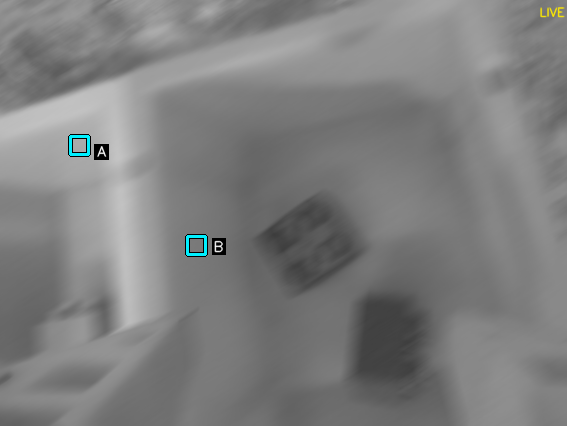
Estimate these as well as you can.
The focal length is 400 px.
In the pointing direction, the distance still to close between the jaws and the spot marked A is 8.7 centimeters.
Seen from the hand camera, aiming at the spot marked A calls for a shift up.
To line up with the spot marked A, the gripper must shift left.
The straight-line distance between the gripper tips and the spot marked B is 6.5 centimeters.
